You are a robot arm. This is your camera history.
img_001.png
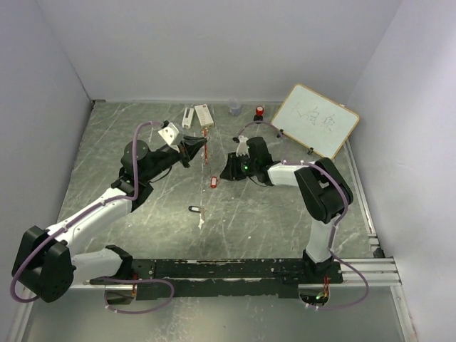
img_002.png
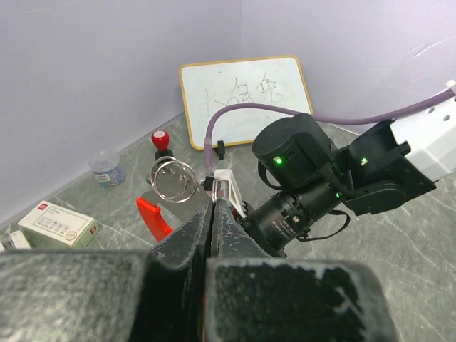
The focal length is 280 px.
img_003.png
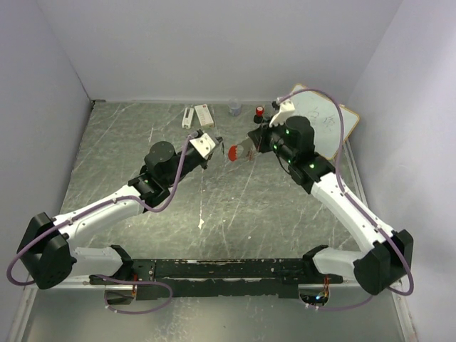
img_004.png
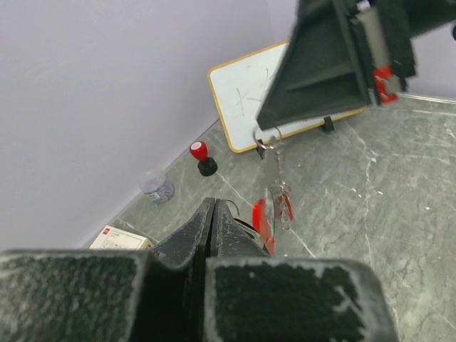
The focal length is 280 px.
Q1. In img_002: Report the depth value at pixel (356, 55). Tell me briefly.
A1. Pixel (356, 55) sits about 649 mm away.

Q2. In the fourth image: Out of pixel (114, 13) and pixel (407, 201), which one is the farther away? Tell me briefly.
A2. Pixel (114, 13) sits farther back.

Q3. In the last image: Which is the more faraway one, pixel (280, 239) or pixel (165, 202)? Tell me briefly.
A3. Looks like pixel (165, 202).

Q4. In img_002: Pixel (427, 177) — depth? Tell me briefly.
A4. That's 258 mm.

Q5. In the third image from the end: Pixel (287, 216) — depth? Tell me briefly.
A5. 320 mm or so.

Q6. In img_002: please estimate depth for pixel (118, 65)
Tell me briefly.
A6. I'd estimate 576 mm.

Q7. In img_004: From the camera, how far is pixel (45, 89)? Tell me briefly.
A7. It's roughly 468 mm from the lens.

